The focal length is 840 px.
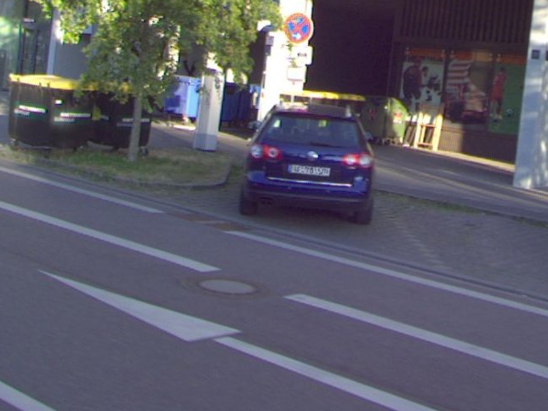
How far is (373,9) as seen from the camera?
3017cm

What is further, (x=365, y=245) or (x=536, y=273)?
(x=365, y=245)

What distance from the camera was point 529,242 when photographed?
1102cm

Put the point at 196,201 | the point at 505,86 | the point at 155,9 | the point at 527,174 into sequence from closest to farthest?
the point at 196,201 < the point at 155,9 < the point at 527,174 < the point at 505,86

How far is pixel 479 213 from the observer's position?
13.2 meters

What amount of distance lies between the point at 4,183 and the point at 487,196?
794 cm

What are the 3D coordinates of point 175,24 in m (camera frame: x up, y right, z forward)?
(2.71, -1.51, 13.11)

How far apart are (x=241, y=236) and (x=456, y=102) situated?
15.3 m

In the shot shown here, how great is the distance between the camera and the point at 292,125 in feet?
34.7

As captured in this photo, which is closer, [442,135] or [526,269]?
[526,269]

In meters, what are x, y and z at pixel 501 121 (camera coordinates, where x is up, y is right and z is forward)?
(2.23, 6.38, 22.83)

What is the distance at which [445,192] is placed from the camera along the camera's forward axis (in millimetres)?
14714

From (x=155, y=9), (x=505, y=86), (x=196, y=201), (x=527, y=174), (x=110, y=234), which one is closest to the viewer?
(x=110, y=234)

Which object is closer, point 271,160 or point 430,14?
point 271,160

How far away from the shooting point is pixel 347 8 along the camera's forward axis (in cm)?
3112

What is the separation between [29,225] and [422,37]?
17701mm

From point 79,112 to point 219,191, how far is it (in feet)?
10.6

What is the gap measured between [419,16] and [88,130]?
41.7 feet

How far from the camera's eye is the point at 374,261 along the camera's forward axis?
9.24 metres

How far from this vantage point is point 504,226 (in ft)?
40.1

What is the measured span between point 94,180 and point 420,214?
499 centimetres

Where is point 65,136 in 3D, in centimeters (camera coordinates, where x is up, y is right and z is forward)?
(115, -350, 1470)

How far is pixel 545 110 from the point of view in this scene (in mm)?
16480
